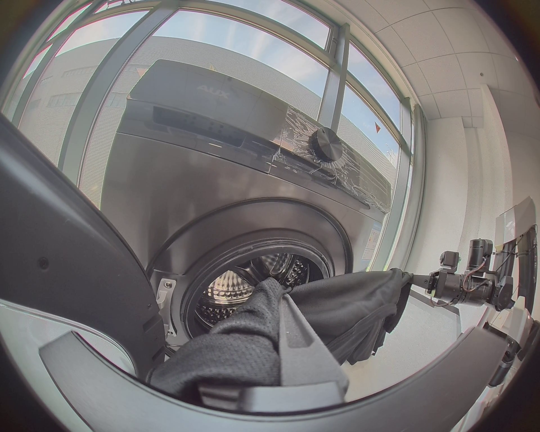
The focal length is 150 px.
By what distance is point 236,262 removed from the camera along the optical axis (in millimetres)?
206

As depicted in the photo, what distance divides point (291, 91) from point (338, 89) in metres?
0.36

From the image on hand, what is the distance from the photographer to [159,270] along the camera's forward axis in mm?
167

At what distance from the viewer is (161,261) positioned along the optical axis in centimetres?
16.5

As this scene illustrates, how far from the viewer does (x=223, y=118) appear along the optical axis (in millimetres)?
150

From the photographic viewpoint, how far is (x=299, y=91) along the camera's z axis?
2.857 feet

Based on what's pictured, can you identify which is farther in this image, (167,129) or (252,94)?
(252,94)

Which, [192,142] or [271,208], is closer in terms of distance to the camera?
[192,142]

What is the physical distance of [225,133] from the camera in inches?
6.30

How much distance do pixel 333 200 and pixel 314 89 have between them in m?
1.20

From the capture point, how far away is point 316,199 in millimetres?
235

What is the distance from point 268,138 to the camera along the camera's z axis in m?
0.18

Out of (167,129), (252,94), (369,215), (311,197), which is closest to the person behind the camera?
(167,129)

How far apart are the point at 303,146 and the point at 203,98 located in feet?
0.49

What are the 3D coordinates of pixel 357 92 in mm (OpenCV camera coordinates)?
(859, -1201, 1019)

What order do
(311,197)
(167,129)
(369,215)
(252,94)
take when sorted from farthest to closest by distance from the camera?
(369,215)
(311,197)
(252,94)
(167,129)

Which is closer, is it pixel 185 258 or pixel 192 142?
pixel 192 142

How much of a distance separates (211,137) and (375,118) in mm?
1900

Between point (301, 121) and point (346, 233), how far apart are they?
233 mm

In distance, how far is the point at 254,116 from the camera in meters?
0.17

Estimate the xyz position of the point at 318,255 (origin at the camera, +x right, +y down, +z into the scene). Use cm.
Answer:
(9.5, 7.9, 27.1)

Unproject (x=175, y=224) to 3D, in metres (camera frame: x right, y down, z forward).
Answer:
(-0.117, 0.012, 0.162)

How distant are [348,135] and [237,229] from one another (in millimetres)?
1326
